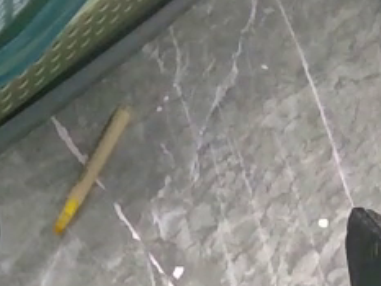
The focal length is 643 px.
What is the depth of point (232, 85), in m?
0.494
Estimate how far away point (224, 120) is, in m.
0.481
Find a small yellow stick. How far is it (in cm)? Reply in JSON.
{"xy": [94, 170], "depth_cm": 43.9}
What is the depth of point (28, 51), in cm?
33.4
